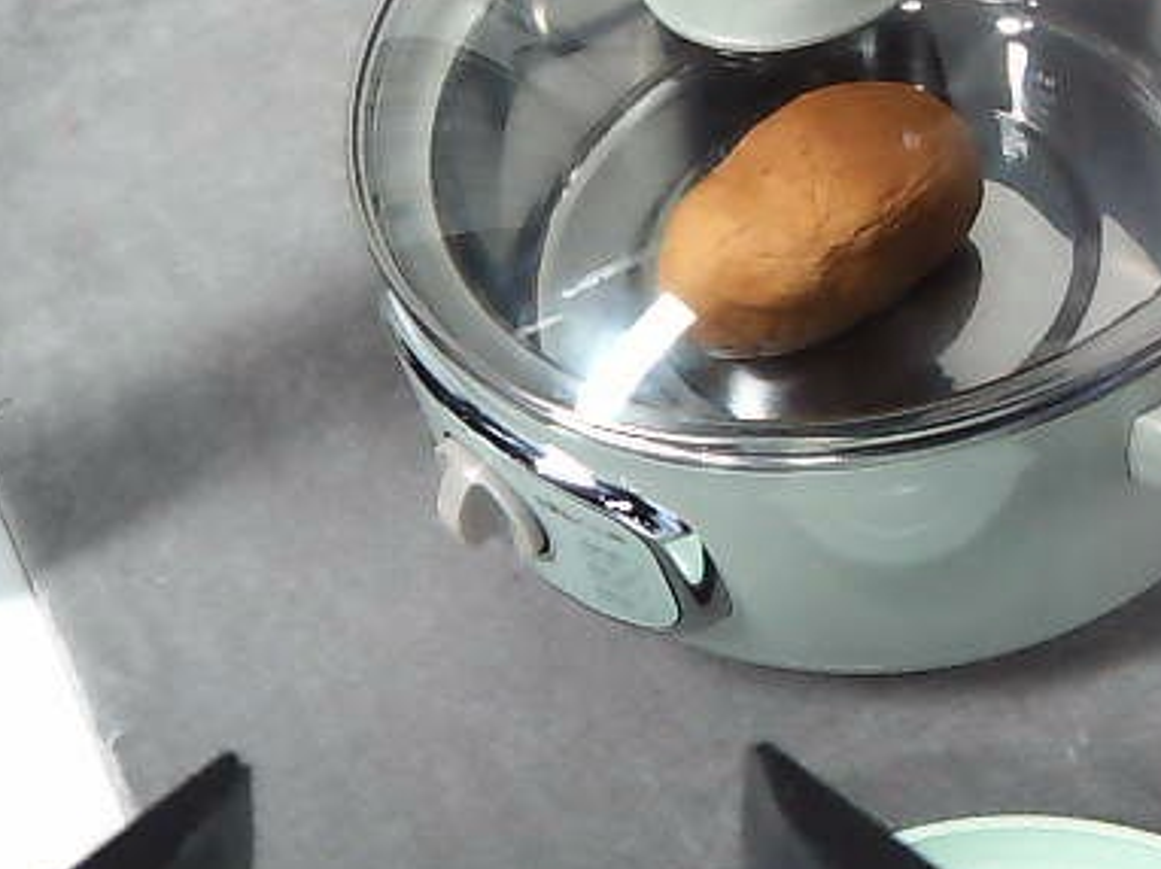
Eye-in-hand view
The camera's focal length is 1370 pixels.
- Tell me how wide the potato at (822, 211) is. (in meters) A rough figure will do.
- Roughly 0.08 m.
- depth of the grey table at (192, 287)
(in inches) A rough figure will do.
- Roughly 22 in.
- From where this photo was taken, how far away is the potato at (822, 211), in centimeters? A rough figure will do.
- Roughly 35 cm.
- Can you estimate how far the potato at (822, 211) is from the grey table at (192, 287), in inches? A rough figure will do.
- Roughly 11 in.
